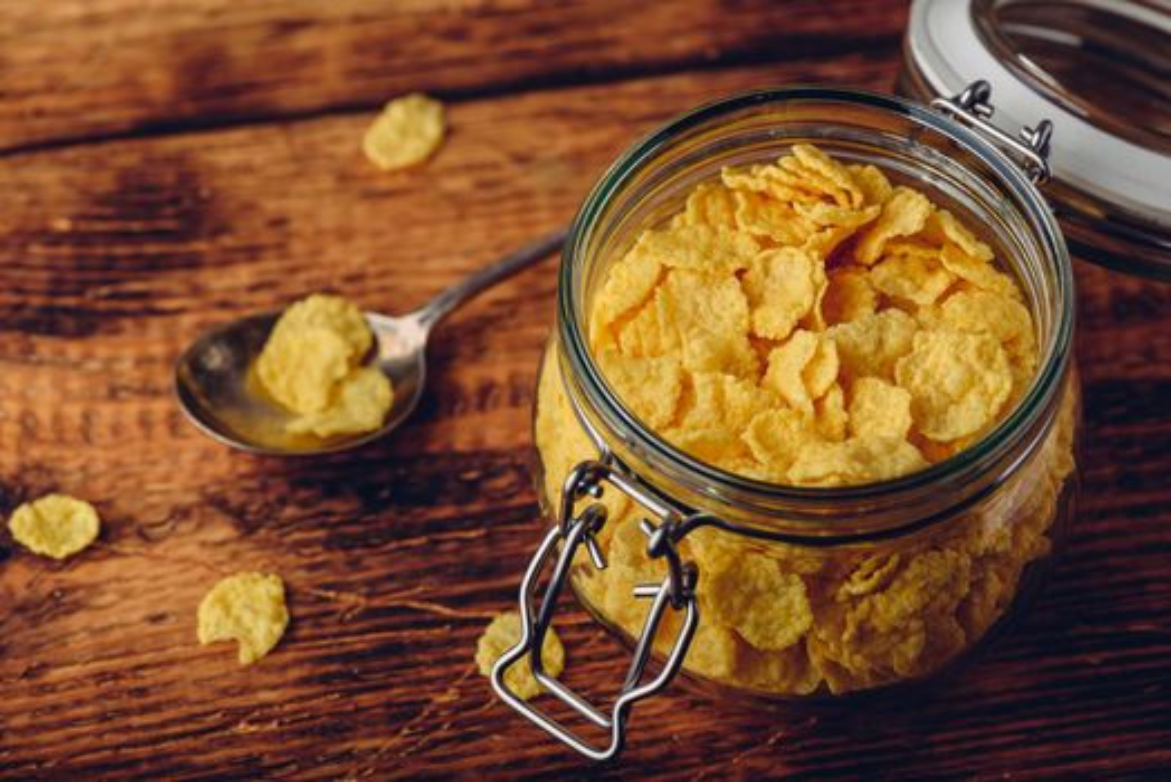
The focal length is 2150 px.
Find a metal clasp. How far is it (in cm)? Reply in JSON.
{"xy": [655, 593], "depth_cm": 40.0}
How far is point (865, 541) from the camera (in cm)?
40.0
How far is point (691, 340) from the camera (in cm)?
42.0
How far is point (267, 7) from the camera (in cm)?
59.4
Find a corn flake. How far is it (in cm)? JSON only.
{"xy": [854, 461], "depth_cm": 39.5}
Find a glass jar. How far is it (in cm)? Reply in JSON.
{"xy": [763, 537], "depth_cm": 39.9}
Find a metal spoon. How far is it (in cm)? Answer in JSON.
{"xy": [394, 356], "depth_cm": 52.6}
